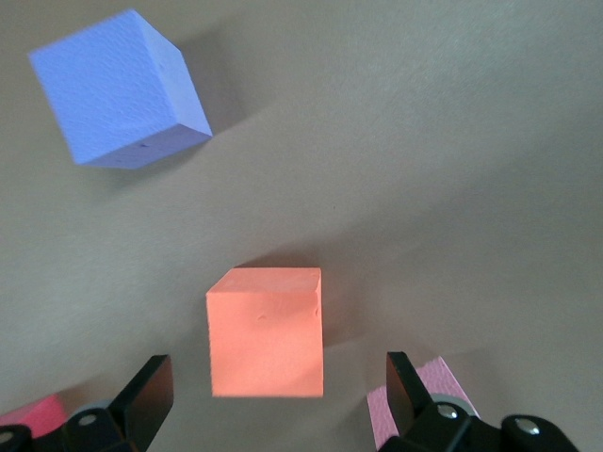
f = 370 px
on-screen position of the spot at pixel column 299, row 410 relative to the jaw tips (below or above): below
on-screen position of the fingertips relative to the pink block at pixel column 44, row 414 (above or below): above
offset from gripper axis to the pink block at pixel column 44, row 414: left 0.18 m; down 0.09 m
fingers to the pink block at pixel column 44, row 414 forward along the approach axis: 0.09 m
